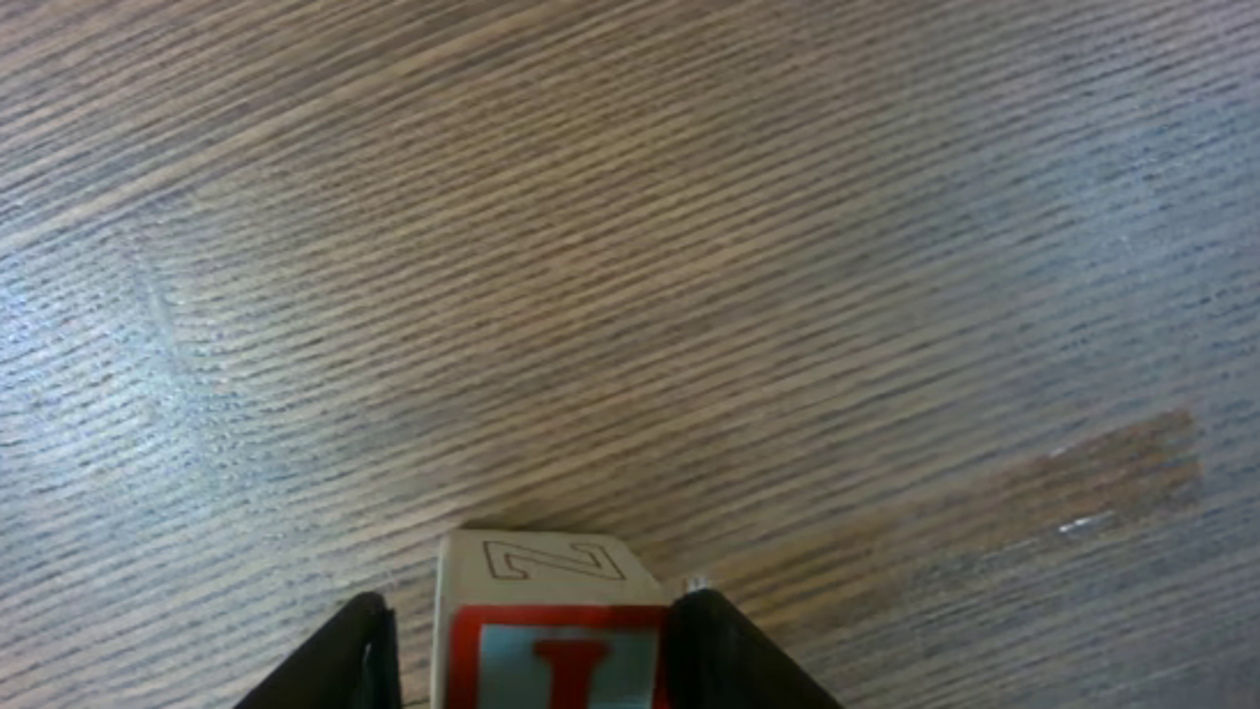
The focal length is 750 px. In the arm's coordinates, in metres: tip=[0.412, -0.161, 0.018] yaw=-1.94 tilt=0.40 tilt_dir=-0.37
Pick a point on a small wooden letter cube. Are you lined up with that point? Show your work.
Small wooden letter cube: pixel (549, 606)
Going straight down, the gripper lands at: (536, 632)
Error right in the picture ≈ 0.002 m
Error up in the picture ≈ 0.007 m
Picture right, in the arm's axes = (cos(yaw), sin(yaw)) = (cos(-1.94), sin(-1.94)) = (-0.361, -0.933)
Picture up, in the arm's axes = (-sin(yaw), cos(yaw)) = (0.933, -0.361)
Move = error right · picture right + error up · picture up = 0.002 · (-0.361, -0.933) + 0.007 · (0.933, -0.361) = (0.006, -0.004) m
New position = tip + move = (0.412, -0.161) + (0.006, -0.004) = (0.418, -0.165) m
Distance to move = √(0.006² + (-0.004)²) = 0.007 m
Lined up (within 0.02 m)? 0.007 < 0.02, so yes
